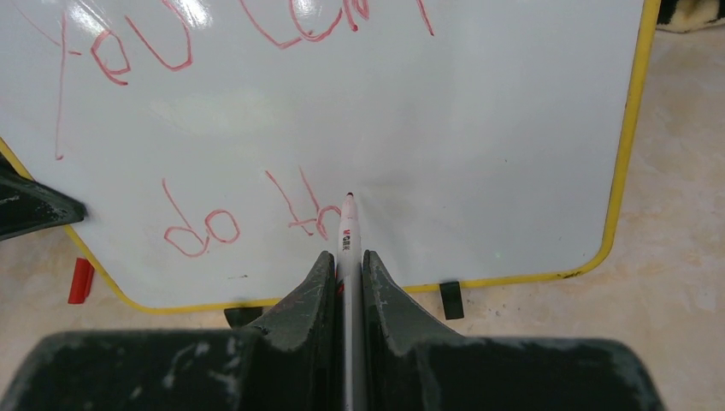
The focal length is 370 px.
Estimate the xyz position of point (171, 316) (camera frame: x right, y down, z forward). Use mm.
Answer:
(-164, 93, 314)

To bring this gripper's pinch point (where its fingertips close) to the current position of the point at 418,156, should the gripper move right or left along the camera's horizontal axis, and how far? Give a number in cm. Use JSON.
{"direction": "right", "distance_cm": 3.4}

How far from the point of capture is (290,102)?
0.19 m

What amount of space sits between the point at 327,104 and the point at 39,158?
0.18 meters

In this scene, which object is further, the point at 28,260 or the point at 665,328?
the point at 28,260

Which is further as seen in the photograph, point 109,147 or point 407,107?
point 109,147

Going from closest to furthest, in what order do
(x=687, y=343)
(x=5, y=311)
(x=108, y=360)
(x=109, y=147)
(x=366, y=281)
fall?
1. (x=108, y=360)
2. (x=366, y=281)
3. (x=109, y=147)
4. (x=687, y=343)
5. (x=5, y=311)

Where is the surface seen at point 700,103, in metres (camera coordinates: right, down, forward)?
(0.268, -0.083, 0.290)

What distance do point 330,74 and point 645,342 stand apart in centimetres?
26.4

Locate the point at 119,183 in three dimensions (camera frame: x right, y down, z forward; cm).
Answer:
(-15.3, -1.5, 23.0)

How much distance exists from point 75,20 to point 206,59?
0.06 m

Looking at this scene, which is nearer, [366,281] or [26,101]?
[366,281]

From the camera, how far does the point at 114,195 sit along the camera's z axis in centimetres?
23.5

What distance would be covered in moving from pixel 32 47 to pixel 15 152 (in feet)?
0.24

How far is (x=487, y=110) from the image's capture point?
18.4 cm

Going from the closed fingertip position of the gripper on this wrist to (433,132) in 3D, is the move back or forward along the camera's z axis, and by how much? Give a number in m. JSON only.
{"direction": "forward", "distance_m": 0.044}

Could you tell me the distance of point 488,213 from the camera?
0.715 feet

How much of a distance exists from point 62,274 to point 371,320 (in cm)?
39.2

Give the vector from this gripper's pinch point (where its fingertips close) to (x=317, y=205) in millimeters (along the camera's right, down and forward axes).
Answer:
(-24, -22, 76)

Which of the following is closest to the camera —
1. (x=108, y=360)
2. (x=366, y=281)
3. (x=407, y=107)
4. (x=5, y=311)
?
(x=108, y=360)

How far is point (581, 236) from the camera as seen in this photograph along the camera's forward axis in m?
0.22

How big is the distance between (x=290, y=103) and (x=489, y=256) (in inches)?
5.99

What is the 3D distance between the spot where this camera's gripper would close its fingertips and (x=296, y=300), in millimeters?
58

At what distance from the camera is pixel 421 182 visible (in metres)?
0.21

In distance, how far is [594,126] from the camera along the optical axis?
0.18 metres

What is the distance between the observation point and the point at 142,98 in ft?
0.64

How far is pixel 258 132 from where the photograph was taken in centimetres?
20.1
